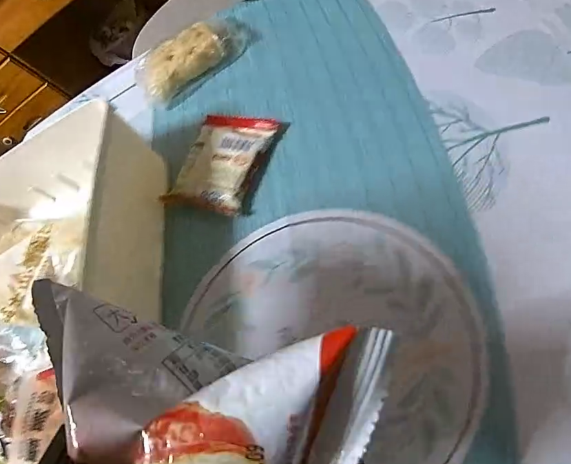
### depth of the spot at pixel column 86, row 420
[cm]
8.3 cm

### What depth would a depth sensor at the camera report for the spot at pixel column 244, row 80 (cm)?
35.3 cm

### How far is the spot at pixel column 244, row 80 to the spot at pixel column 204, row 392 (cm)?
31.6 cm

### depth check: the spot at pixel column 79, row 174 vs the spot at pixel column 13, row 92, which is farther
The spot at pixel column 13, row 92

